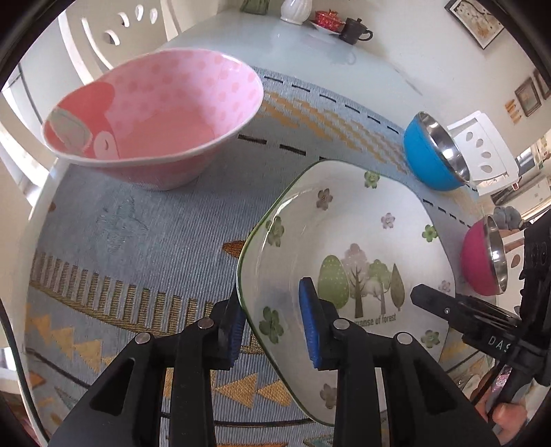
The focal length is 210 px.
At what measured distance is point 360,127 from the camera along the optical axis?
0.242 meters

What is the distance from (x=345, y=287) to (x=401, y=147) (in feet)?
0.802

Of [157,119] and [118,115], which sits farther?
[157,119]

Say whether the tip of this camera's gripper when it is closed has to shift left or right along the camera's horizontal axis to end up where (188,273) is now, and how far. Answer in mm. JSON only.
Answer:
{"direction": "left", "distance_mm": 54}

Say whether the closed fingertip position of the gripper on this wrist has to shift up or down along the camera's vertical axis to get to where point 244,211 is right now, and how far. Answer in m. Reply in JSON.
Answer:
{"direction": "up", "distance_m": 0.048}

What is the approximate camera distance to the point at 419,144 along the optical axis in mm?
203

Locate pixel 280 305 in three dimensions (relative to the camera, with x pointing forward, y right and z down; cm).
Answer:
(12.3, 0.4, 4.6)

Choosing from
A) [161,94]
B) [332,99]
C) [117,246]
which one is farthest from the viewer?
[332,99]

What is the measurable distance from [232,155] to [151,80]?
106 mm

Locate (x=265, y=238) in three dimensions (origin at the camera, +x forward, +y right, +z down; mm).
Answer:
(129, -5, 5)

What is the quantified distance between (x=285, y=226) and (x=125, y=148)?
15.1 centimetres

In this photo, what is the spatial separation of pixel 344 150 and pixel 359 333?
0.641 feet

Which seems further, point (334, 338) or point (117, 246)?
point (117, 246)

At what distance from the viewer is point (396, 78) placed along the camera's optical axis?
46.5cm

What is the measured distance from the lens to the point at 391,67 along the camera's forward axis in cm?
53.3

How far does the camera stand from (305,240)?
5.93 inches

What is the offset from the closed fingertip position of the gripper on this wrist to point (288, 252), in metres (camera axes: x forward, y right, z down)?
(0.010, 0.010, -0.019)

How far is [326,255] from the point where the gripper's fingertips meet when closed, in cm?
5.0

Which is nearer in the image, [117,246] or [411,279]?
[117,246]

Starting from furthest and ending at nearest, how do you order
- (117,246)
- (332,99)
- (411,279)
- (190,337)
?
(332,99)
(411,279)
(117,246)
(190,337)

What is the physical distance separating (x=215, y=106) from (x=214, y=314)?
159 millimetres

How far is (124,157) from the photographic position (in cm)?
13.7

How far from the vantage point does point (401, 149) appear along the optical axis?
25.9 cm

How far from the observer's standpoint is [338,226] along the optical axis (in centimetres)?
16.4

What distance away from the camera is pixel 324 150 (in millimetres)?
201

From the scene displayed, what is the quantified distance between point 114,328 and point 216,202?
117 millimetres

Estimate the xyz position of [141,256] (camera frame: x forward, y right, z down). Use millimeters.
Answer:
(121, -88, 18)
